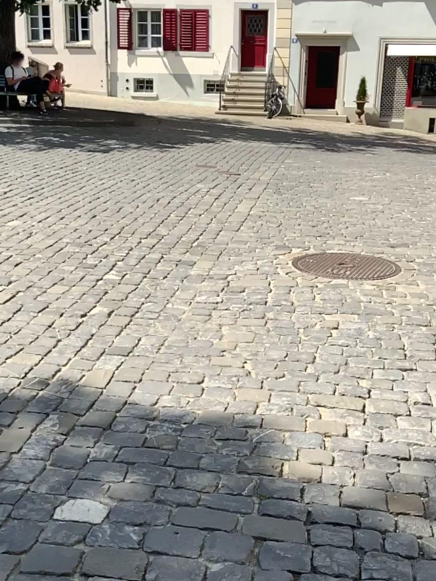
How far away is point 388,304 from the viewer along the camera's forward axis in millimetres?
4772

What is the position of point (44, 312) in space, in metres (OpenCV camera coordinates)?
(-0.98, 0.12, 4.53)

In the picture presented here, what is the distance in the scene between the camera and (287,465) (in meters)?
2.91

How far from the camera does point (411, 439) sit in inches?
125

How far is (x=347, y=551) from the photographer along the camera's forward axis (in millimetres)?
2407

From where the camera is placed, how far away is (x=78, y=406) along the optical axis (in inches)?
132

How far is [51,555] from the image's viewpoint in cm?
234

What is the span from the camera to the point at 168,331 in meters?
4.28

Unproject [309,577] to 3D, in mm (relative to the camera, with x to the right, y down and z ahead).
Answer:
(269, 839, 2278)

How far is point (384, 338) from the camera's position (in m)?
4.25

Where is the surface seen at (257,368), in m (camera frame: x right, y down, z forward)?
(0.19, 0.37, 3.81)

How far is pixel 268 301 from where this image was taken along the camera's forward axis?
4.82 metres
